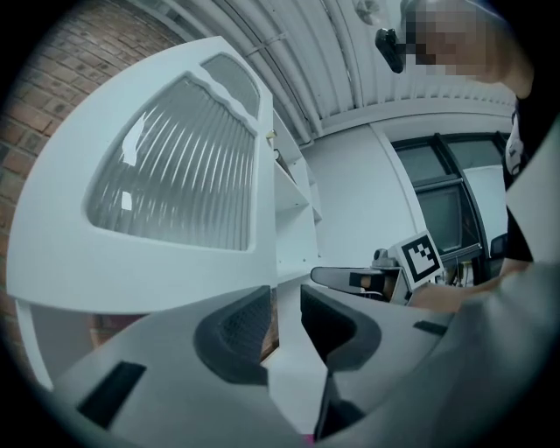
ok so the spot at (324, 176) and the door near (175, 192), which one is further away from the camera in this shot
Answer in a sentence.
The spot at (324, 176) lies farther out.
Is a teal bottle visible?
no
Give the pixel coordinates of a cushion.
I don't see a cushion.
